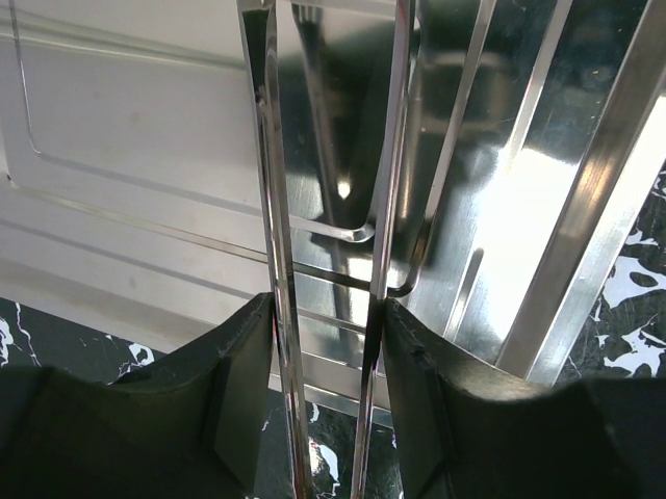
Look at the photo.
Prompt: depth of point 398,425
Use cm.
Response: 11.5 centimetres.

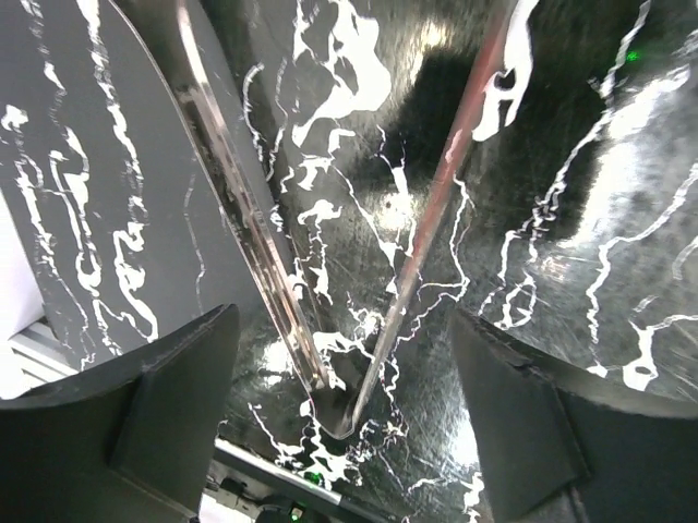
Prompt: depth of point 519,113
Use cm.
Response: 14.3 centimetres.

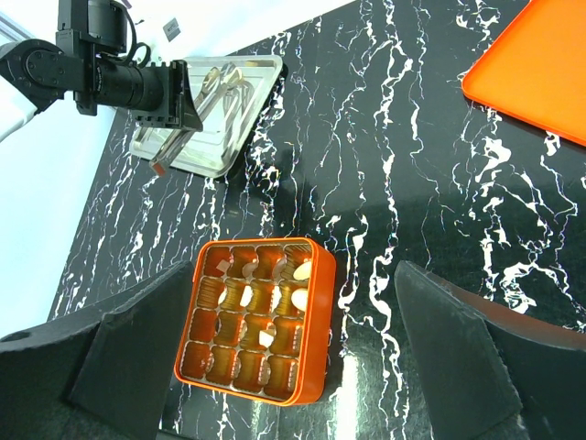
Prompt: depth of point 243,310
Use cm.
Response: 46.0 centimetres.

